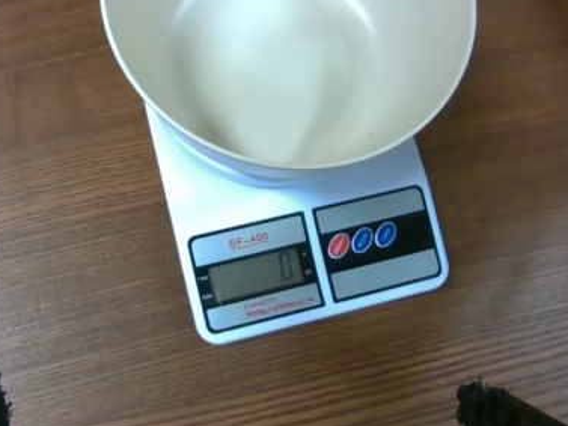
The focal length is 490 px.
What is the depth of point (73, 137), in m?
0.300
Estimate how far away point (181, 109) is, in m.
0.261
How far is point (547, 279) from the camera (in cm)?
30.8
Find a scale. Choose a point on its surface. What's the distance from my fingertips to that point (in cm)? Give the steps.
Where the fingertips would meet: pixel (240, 409), depth ≈ 9.5 cm
Scale: pixel (315, 249), depth ≈ 27.9 cm
Forward = object depth - fingertip depth = 27.9 - 9.5 = 18.4 cm
Right of the fingertips ≈ 4.1 cm
Down from the fingertips ≈ -2.6 cm
Straight-line distance = √(forward² + right² + down²) = √(18.4² + 4.1² + (-2.6)²) = 19.0 cm
